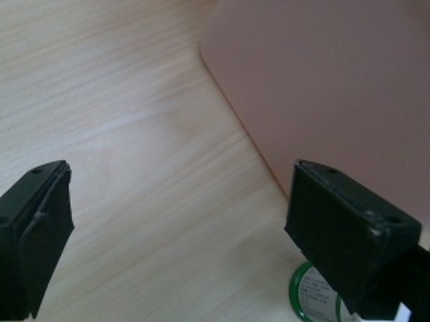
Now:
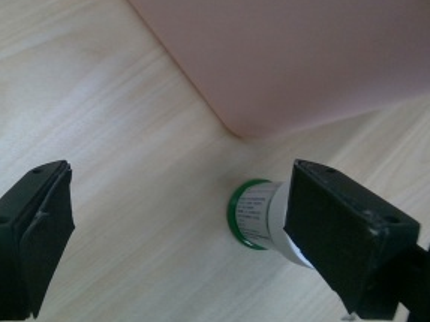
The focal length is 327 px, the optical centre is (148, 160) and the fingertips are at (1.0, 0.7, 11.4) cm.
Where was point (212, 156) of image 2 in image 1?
[278, 234]
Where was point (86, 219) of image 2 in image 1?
[166, 280]
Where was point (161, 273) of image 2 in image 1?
out of view
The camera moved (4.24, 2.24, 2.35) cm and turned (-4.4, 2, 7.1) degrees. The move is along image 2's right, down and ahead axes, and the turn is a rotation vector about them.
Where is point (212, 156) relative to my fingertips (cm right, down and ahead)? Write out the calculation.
Same point in image 1: (278, 234)
Lens distortion: small
Without the rotation = (278, 234) rotated by (4.4, -2, -7.1) degrees = (270, 192)
Shift in x = 270 - 212 = 58 px
Pixels from centre = 270 - 148 = 122 px
Depth = (focal length × move right - pixels from centre × move ahead) / shift = (327 × 4.24 - 122 × 2.35) / 58 = (1386.48 - 286.7) / 58 = 1099.78 / 58 = 19.0 cm
Right of the camera = (x - centre x) × depth / focal length = (212 - 148) × 19.0 / 327 = 3.7 cm
Down from the camera = (y - centre y) × depth / focal length = (156 - 160) × 19.0 / 327 = -0.2 cm
Offset = (right, down, depth) - fingertips = (3.7, -0.2, 19.0) - (1.0, 0.7, 11.4) = (2.7, -0.9, 7.6) cm
Would closing now pinch that exact spot? no
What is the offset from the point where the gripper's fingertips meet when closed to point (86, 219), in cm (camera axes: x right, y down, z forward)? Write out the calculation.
Same point in image 1: (166, 280)
Lens distortion: small
Without the rotation = (166, 280) rotated by (4.4, -2, -7.1) degrees = (167, 250)
Shift in x = 167 - 86 = 81 px
Pixels from centre = 167 - 148 = 19 px
Depth = (focal length × move right - pixels from centre × move ahead) / shift = (327 × 4.24 - 19 × 2.35) / 81 = (1386.48 - 44.65) / 81 = 1341.83 / 81 = 16.6 cm
Right of the camera = (x - centre x) × depth / focal length = (86 - 148) × 16.6 / 327 = -3.1 cm
Down from the camera = (y - centre y) × depth / focal length = (219 - 160) × 16.6 / 327 = 3.0 cm
Offset = (right, down, depth) - fingertips = (-3.1, 3.0, 16.6) - (1.0, 0.7, 11.4) = (-4.1, 2.3, 5.2) cm
Would closing now pinch that exact spot? no
